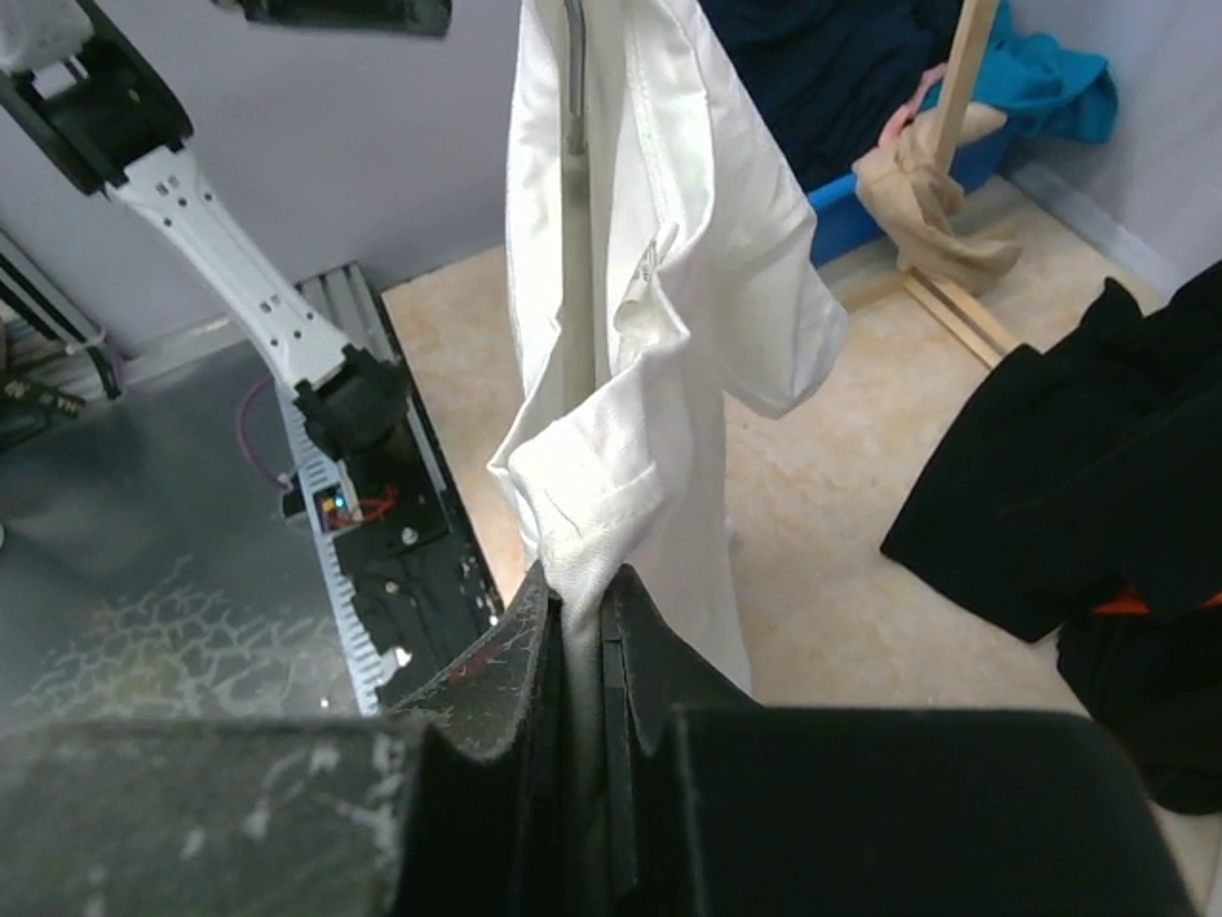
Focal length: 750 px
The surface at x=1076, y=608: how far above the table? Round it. Its height is 4 centimetres.
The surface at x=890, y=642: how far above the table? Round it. Its height is 0 centimetres.
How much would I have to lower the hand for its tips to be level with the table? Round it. The tips are 45 centimetres up.
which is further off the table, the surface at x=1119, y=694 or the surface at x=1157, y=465 The surface at x=1157, y=465 is higher.
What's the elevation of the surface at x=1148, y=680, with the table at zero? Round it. Its height is 3 centimetres.
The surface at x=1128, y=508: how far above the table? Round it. Its height is 29 centimetres.
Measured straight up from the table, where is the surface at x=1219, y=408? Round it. Its height is 35 centimetres.
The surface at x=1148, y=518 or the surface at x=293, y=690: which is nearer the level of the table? It's the surface at x=293, y=690.
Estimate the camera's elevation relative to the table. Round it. It's 59 centimetres up.
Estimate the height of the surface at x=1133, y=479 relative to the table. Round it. Its height is 31 centimetres.
